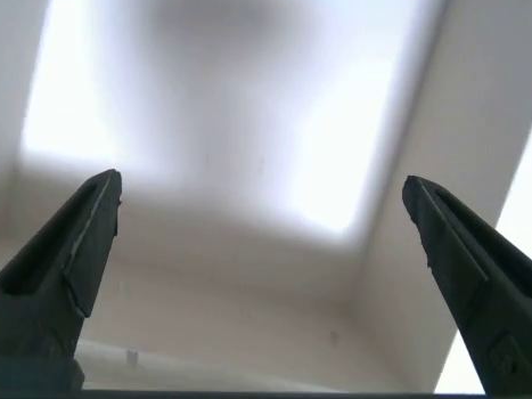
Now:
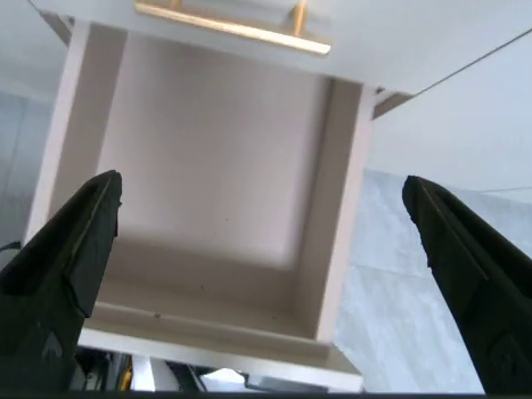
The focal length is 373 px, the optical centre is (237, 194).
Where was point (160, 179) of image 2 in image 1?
[147, 89]
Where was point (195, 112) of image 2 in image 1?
out of view
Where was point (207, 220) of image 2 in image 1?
[224, 164]
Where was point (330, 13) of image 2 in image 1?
out of view
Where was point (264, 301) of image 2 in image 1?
[303, 294]
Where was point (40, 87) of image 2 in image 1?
out of view
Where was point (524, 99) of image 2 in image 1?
out of view
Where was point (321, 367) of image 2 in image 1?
out of view
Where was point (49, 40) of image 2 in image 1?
out of view
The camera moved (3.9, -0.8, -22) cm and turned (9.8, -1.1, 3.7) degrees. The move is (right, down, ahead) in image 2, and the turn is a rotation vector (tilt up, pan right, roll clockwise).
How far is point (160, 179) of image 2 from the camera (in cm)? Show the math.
In image 1: (147, 89)
Lens distortion: small
Without the rotation = (147, 89) rotated by (-9.8, 1.1, -3.7) degrees = (153, 161)
Shift in y = 161 - 179 = -18 px
Pixels from centre = 161 - 194 = -33 px
Depth = (focal length * move down - pixels from centre * move ahead) / shift = (373 * (-0.8) - (-33) * (-22)) / (-18) = (-298.4 - 726) / (-18) = -1024.4 / (-18) = 56.9 cm
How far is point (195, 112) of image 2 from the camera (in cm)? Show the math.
In image 1: out of view, so can't triangulate
Depth by eye: about 57.6 cm
